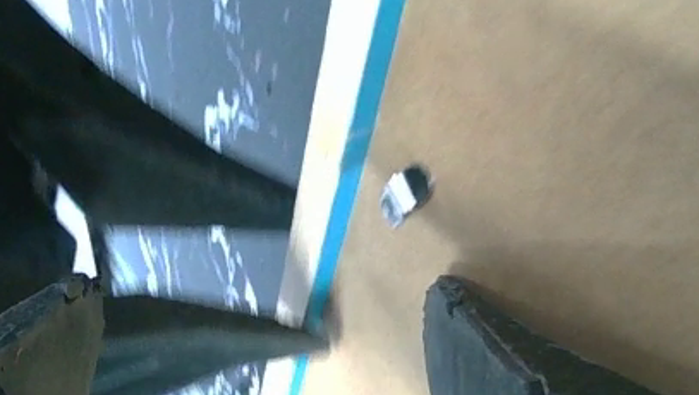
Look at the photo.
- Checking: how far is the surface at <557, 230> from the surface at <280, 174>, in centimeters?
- Around 13.5 cm
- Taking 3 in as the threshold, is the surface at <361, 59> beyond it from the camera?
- Yes
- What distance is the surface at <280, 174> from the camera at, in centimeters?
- Around 24.7 cm
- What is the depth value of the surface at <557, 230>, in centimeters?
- Around 12.5 cm
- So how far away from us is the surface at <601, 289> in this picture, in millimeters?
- Around 121 mm
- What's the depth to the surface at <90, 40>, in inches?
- Around 17.2 in
